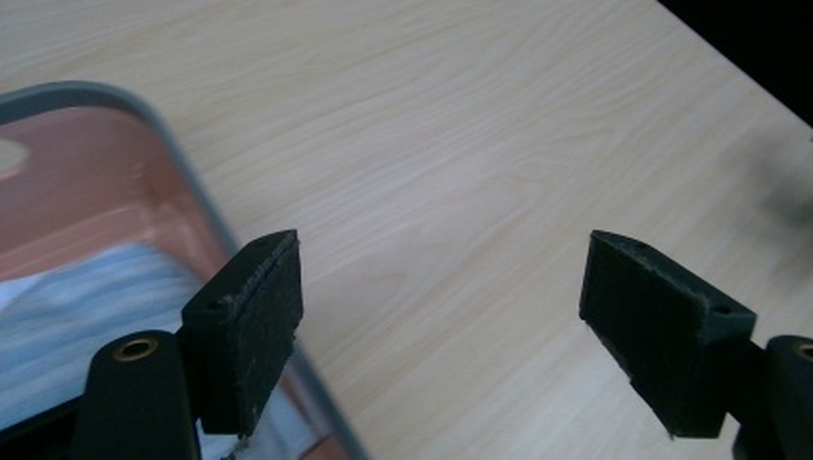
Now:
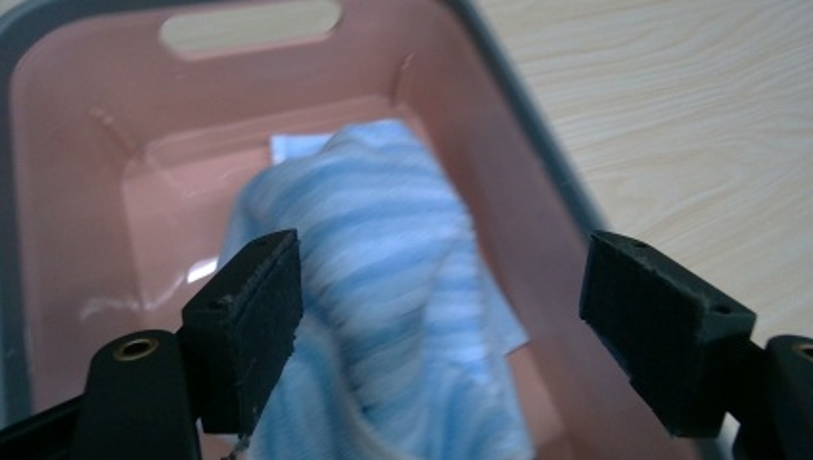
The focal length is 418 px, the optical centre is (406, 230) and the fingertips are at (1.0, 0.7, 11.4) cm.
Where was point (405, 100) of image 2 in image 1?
[166, 199]
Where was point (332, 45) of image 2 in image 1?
[34, 174]
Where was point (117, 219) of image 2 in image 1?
out of view
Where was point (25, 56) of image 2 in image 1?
out of view
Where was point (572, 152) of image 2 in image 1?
[364, 210]
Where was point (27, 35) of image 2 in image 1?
out of view
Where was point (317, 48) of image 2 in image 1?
[17, 182]
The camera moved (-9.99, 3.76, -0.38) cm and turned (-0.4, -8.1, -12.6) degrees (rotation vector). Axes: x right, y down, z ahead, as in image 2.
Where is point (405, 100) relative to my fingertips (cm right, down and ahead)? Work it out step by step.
Same point in image 1: (166, 199)
Lens distortion: small
Without the rotation = (166, 199) rotated by (0.4, 8.1, 12.6) degrees = (250, 156)
Disparity in x = 250 - 405 = -155 px
Pixels from centre = 250 - 406 = -156 px
Depth = (focal length * move right - pixels from centre * move ahead) / disparity = (418 * (-9.99) - (-156) * (-0.38)) / (-155) = (-4175.82 - 59.28) / (-155) = -4235.1 / (-155) = 27.3 cm
Right of the camera = (x - centre x) * depth / focal length = (405 - 406) * 27.3 / 418 = -0.1 cm
Down from the camera = (y - centre y) * depth / focal length = (100 - 230) * 27.3 / 418 = -8.5 cm
Offset = (right, down, depth) - fingertips = (-0.1, -8.5, 27.3) - (1.0, 0.7, 11.4) = (-1.1, -9.2, 15.9) cm
Would the fingertips close on that exact spot? no
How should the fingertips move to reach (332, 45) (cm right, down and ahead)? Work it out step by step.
Same point in image 1: (34, 174)
Lens distortion: small
Without the rotation = (34, 174) rotated by (0.4, 8.1, 12.6) degrees = (146, 111)
Disparity in x = 146 - 332 = -186 px
Pixels from centre = 146 - 406 = -260 px
Depth = (focal length * move right - pixels from centre * move ahead) / disparity = (418 * (-9.99) - (-260) * (-0.38)) / (-186) = (-4175.82 - 98.8) / (-186) = -4274.62 / (-186) = 23.0 cm
Right of the camera = (x - centre x) * depth / focal length = (332 - 406) * 23.0 / 418 = -4.1 cm
Down from the camera = (y - centre y) * depth / focal length = (45 - 230) * 23.0 / 418 = -10.2 cm
Offset = (right, down, depth) - fingertips = (-4.1, -10.2, 23.0) - (1.0, 0.7, 11.4) = (-5.1, -10.9, 11.6) cm
Would the fingertips close on that exact spot? no
